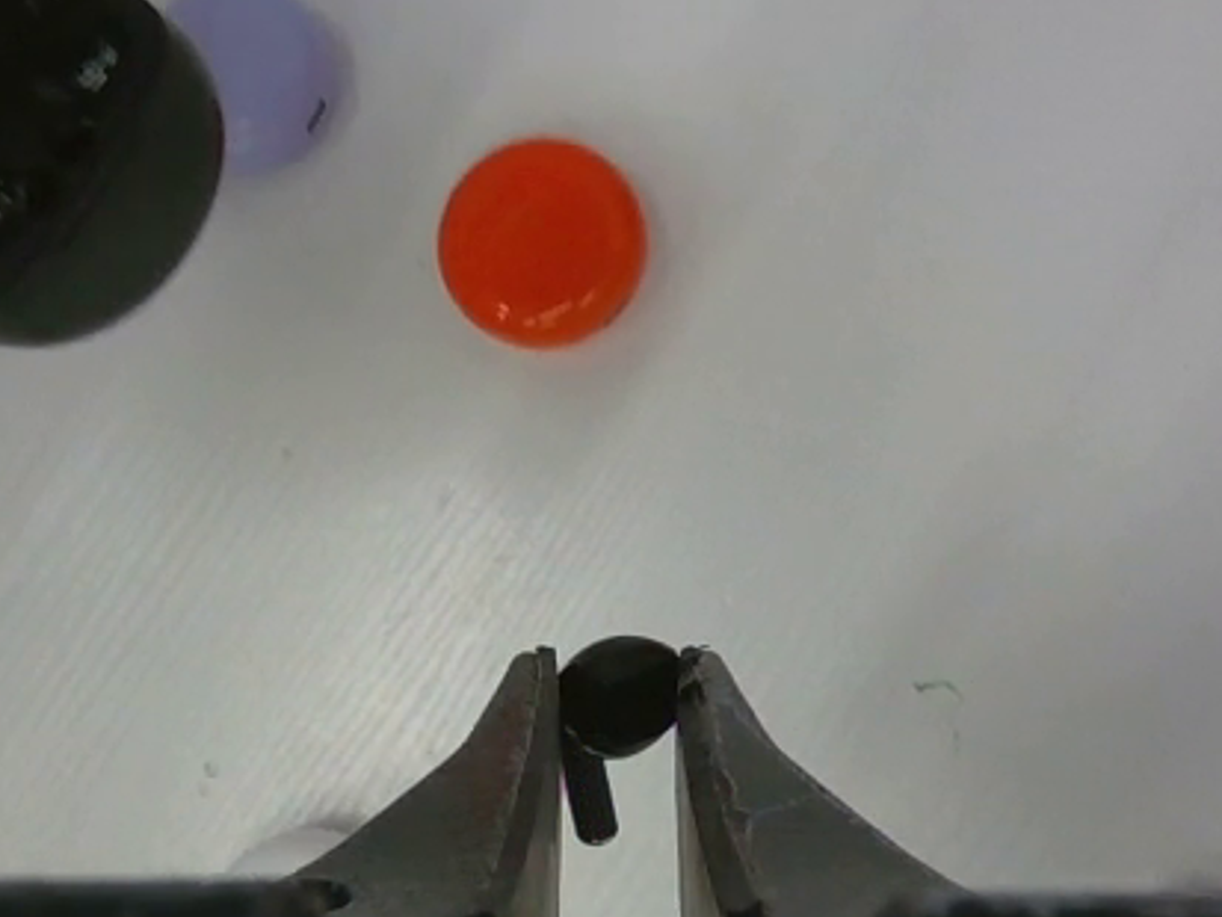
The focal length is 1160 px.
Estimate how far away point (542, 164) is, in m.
0.264
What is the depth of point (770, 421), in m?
0.271
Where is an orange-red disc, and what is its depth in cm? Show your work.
Position in the image: (542, 223)
Edge pixels: (496, 151), (588, 334)
Span in pixels = √((588 - 496)² + (334 - 151)²) = 205 px
Physical span ≈ 4.8 cm
Depth = focal length · physical span / span in pixels = 1160 · 4.8 / 205 = 27.2 cm
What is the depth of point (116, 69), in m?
0.143
